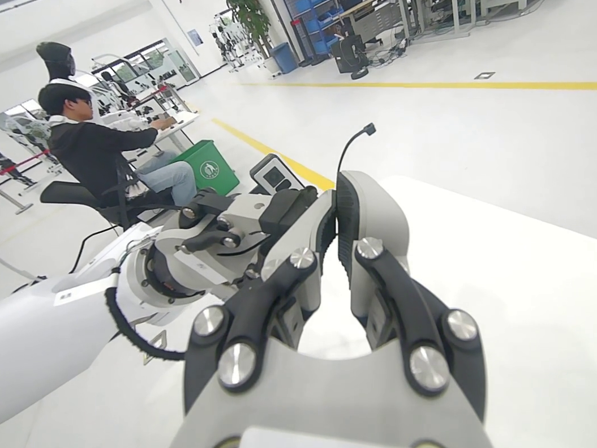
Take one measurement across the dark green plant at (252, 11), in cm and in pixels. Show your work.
Physical size ≈ 53.7 cm
Edges: (237, 21), (261, 6)
Apparent size = √((261 − 237)² + (21 − 6)²) = 28 px
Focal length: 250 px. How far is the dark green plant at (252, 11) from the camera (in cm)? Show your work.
Depth = focal length × physical size / apparent size = 250 × 53.7 / 28 = 479.5 cm
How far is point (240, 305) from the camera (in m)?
0.074
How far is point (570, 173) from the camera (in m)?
1.171
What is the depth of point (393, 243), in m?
0.096
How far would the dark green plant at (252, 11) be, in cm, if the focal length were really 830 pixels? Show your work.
Depth = focal length × physical size / apparent size = 830 × 53.7 / 28 = 1591.8 cm
